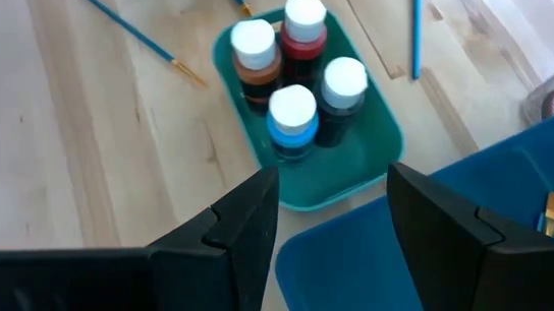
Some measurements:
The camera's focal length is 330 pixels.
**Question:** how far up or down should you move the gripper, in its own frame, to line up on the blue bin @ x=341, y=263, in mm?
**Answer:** Move 137 millimetres down.

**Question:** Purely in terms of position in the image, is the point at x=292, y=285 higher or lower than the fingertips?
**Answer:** In the image, the point at x=292, y=285 appears lower than the fingertips.

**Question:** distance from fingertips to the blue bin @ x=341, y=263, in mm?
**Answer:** I estimate 176 millimetres.

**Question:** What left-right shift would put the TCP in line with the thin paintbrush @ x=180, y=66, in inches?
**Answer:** About 5.1 inches to the left.

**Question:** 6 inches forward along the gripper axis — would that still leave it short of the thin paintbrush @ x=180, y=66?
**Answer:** Yes

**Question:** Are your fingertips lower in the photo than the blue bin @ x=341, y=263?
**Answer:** No.

